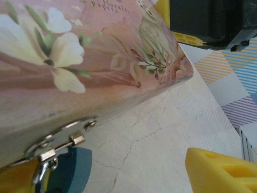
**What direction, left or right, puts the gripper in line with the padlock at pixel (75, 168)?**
Looks like left.

